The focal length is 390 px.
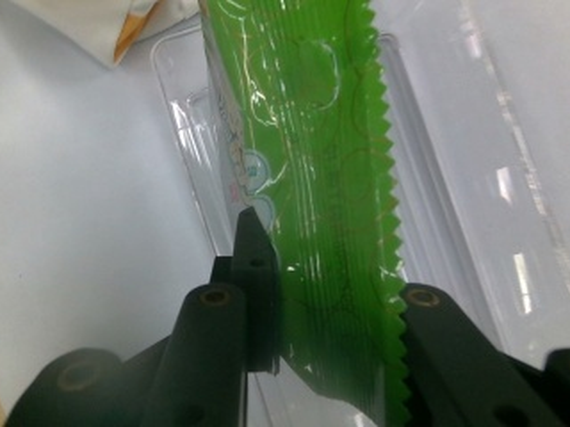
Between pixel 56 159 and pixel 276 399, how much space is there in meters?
0.220

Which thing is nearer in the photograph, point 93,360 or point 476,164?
point 93,360

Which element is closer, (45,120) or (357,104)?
(357,104)

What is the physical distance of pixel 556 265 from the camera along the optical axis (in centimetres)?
26.6

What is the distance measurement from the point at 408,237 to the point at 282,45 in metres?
0.204

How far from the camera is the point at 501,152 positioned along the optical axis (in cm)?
26.7

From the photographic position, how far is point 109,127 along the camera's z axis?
0.841 ft

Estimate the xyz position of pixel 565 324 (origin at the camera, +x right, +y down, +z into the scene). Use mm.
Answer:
(184, 73, 264)

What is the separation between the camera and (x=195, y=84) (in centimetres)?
25.9

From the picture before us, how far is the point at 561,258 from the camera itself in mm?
266

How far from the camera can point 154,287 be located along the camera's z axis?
0.255 m

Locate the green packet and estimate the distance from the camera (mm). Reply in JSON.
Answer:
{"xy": [314, 134], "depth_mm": 82}

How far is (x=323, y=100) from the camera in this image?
0.081m

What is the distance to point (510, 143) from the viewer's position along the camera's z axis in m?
0.267

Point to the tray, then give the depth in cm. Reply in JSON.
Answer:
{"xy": [494, 178], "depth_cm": 26.6}

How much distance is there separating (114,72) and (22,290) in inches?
6.38

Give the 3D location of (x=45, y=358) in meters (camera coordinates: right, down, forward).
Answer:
(-0.162, 0.098, 0.252)

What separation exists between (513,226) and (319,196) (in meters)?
0.234
